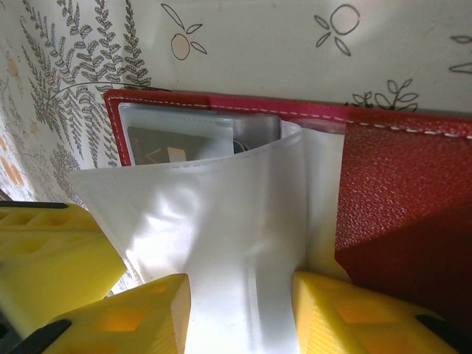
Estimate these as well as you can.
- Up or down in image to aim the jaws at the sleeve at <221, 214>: up
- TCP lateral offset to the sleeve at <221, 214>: left 0.6 cm
